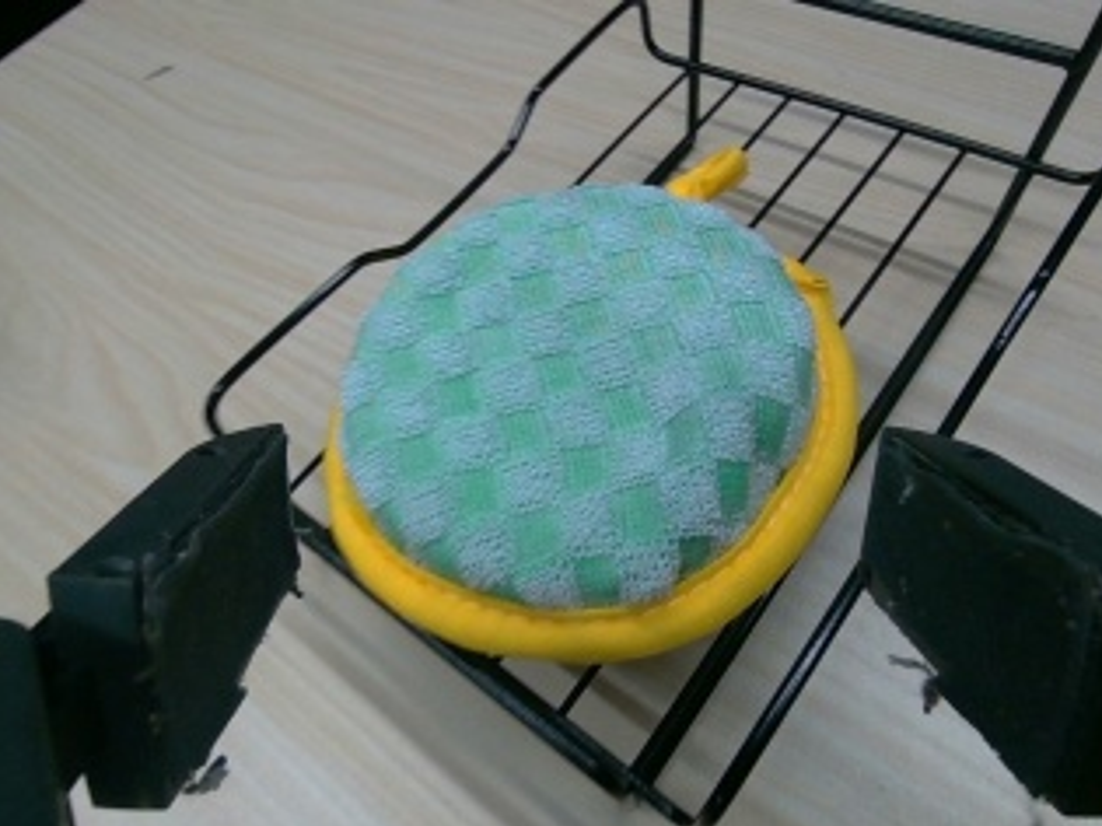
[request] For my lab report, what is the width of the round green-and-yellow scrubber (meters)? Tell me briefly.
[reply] 0.119m, roughly.
